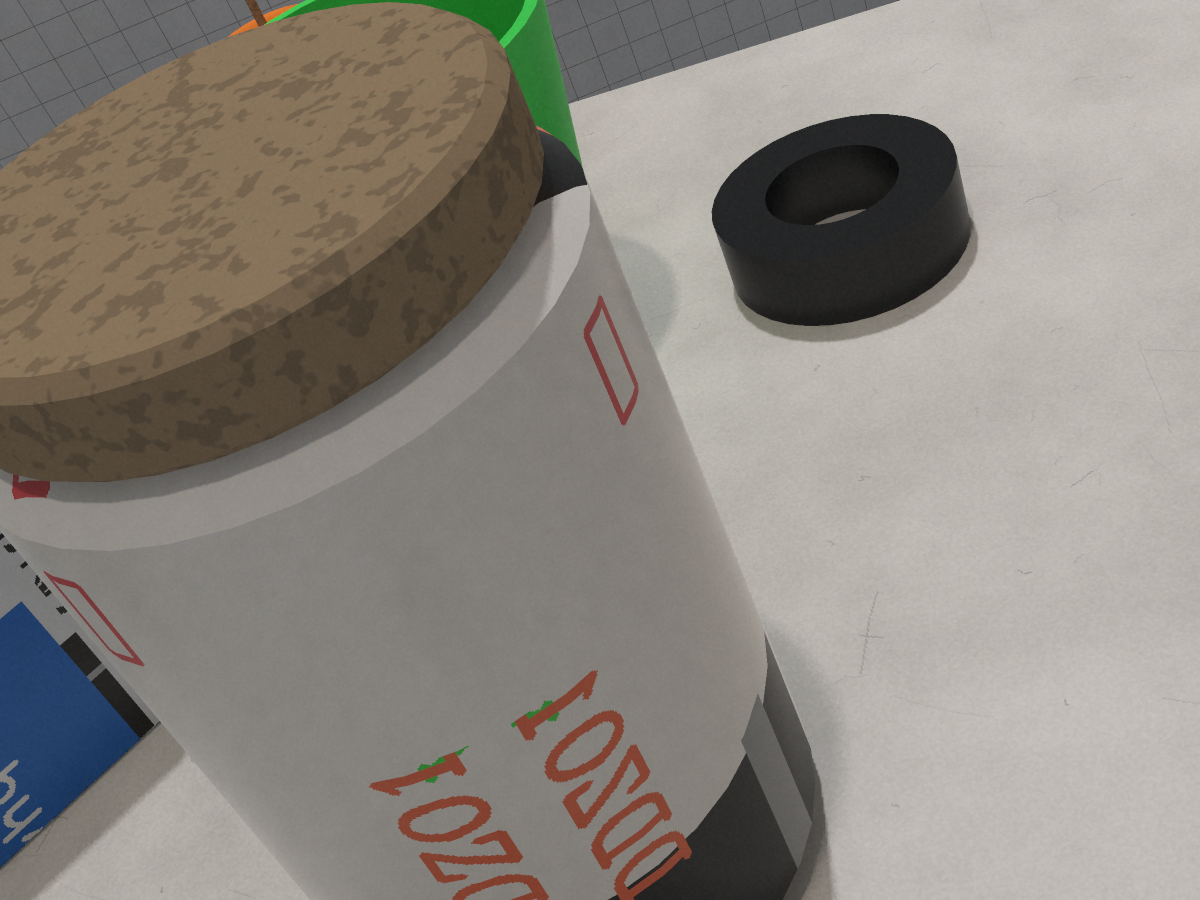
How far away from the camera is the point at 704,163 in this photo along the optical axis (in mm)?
414

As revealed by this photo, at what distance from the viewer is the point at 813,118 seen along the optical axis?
16.22 inches

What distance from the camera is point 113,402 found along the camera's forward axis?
0.482 ft

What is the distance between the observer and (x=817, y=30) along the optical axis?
0.449 m

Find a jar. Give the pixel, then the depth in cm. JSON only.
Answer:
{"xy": [386, 477], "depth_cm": 15.5}

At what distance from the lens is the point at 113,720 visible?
1.015ft

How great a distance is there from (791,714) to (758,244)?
137 mm

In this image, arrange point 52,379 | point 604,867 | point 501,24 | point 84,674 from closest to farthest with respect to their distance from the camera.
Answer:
point 52,379 → point 604,867 → point 84,674 → point 501,24

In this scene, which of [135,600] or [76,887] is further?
[76,887]

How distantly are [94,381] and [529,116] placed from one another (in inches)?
2.34

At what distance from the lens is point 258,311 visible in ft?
0.476

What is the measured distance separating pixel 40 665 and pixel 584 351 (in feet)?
0.569

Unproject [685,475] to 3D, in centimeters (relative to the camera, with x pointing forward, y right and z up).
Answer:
(19.8, 1.1, -0.3)

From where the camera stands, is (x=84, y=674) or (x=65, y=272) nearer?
(x=65, y=272)

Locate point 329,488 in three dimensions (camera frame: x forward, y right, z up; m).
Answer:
(0.153, -0.028, -0.004)

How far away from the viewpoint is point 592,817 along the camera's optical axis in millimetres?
195

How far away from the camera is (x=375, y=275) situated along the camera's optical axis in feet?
0.487

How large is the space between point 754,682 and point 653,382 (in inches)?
2.09
